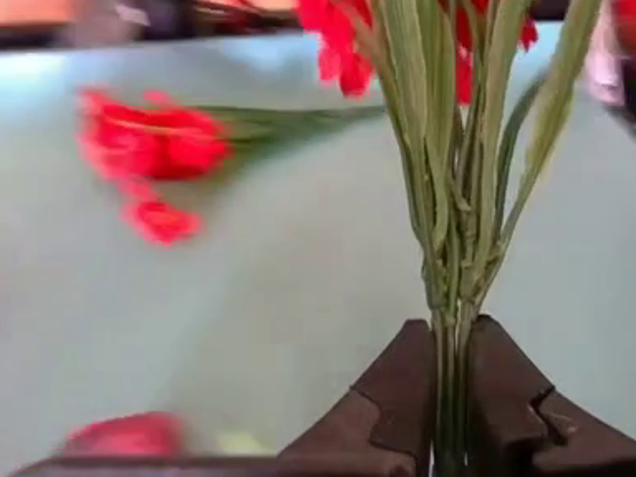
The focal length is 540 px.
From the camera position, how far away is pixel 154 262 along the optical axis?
1.099 ft

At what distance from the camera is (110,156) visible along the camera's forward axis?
0.36m

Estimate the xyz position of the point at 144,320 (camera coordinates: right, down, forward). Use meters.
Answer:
(-0.093, 0.045, 0.307)

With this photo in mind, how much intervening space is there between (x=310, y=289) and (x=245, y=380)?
6.6 centimetres

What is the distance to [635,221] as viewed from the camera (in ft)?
1.15

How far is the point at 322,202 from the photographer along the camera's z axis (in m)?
0.37

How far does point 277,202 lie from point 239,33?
20.7cm

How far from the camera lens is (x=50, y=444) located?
0.26 metres

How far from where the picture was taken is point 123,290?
321 millimetres

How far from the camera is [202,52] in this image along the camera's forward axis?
49.6 centimetres

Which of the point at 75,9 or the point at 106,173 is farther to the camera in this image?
the point at 75,9

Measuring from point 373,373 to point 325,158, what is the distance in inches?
12.97

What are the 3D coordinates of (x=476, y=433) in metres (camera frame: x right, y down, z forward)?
(0.022, 0.027, 0.072)

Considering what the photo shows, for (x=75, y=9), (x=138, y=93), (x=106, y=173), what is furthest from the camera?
(x=75, y=9)

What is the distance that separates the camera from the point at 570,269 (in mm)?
321

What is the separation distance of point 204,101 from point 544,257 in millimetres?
290

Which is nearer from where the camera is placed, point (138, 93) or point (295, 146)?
point (295, 146)

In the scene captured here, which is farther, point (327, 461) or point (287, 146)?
point (287, 146)

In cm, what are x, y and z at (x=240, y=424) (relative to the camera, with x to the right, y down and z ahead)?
(-3.6, 9.0, 26.2)

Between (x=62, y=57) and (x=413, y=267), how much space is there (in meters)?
0.36

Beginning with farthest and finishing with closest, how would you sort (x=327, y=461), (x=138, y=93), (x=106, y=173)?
(x=138, y=93), (x=106, y=173), (x=327, y=461)

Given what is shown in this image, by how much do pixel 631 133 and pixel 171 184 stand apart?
36.7 centimetres

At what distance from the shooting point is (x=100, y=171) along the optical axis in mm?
395
